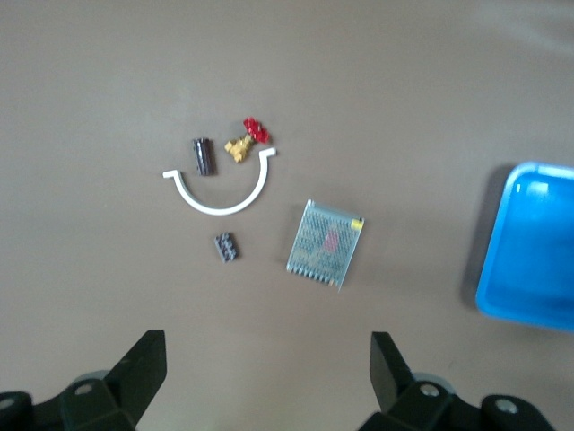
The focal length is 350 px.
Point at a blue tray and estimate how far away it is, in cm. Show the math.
Position in the image: (526, 278)
Edge pixels: (525, 163), (525, 322)
Size in pixels = 322 - 163 = 159 px
Actual size ≈ 27.0 cm
Distance = focal length * actual size / size in pixels = 350 * 27.0 / 159 = 59.4 cm
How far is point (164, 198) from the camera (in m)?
0.63
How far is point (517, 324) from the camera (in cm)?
62.4
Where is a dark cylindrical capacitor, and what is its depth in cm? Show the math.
Position in the image: (202, 145)
Edge pixels: (201, 139), (206, 175)
Size in pixels = sqrt((206 - 201)^2 + (175 - 139)^2) = 36 px
Actual size ≈ 6.1 cm
Distance = focal length * actual size / size in pixels = 350 * 6.1 / 36 = 59.3 cm
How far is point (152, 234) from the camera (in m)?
0.64
